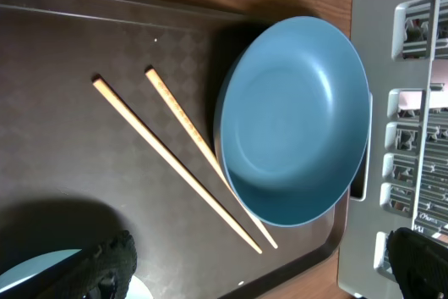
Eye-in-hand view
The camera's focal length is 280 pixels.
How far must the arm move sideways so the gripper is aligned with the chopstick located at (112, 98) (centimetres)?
left by 10.9 cm

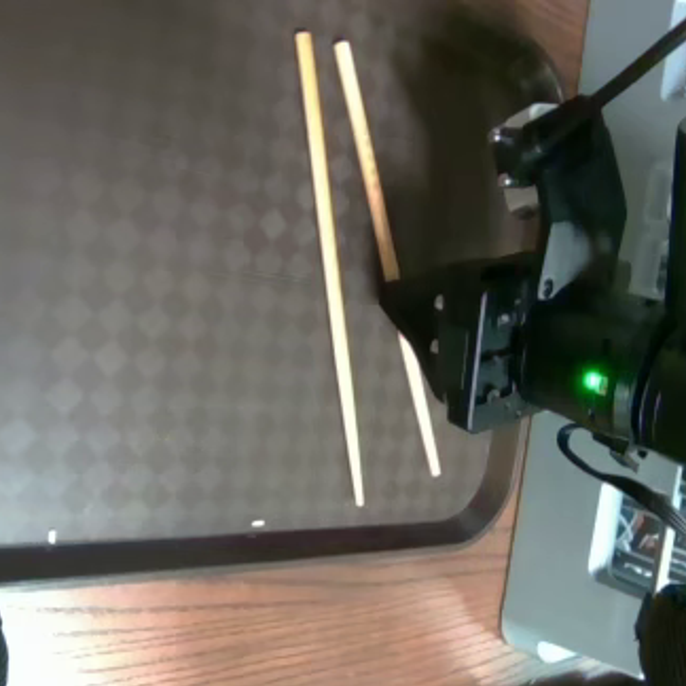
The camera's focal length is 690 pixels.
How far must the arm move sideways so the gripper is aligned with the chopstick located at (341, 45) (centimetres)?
right by 1.3 cm

